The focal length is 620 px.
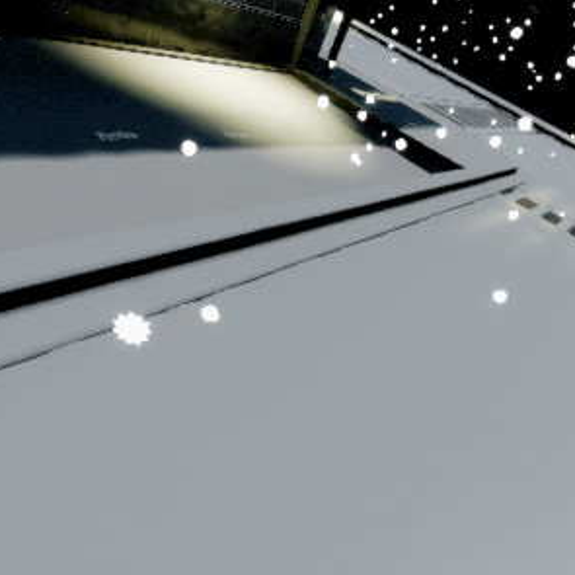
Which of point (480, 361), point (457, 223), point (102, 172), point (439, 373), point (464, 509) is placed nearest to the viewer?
point (464, 509)

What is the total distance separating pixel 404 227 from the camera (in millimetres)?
9821

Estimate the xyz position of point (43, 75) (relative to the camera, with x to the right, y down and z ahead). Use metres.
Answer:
(-3.11, -2.62, 8.73)

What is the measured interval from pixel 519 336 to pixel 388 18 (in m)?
35.7

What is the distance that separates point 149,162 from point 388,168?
6.79 meters

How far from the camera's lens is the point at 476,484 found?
468cm

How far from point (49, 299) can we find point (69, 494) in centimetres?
174

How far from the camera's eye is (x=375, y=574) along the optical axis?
137 inches

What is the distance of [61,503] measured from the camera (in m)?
3.13

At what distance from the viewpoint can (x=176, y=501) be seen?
342cm

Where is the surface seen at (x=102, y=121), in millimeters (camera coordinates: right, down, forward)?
(-2253, -1935, 8199)

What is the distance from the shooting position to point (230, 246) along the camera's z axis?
6.41m

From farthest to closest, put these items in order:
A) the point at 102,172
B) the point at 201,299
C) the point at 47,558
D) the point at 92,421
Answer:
the point at 102,172 → the point at 201,299 → the point at 92,421 → the point at 47,558

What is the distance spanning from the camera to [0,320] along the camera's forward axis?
4.14m

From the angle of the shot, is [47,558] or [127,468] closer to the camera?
[47,558]

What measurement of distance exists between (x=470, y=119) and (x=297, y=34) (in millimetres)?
11260

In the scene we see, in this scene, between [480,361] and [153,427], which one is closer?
[153,427]

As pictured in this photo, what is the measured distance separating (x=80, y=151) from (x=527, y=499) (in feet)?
19.6

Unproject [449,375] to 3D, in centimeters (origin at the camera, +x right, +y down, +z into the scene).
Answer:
(162, 90, 614)

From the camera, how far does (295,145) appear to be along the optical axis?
37.9 ft

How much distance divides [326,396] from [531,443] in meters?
2.13

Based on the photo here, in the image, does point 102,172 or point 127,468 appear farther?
point 102,172

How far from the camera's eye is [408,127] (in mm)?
15968
